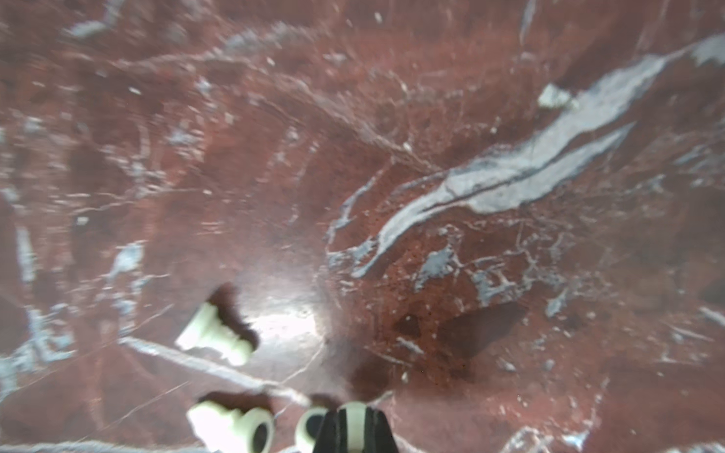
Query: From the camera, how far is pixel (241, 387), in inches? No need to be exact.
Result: Close to 5 inches.
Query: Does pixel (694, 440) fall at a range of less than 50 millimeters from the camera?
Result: no
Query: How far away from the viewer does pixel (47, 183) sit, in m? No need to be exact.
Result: Around 0.12 meters.
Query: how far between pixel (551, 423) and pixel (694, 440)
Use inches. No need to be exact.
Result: Best guess: 2 inches.
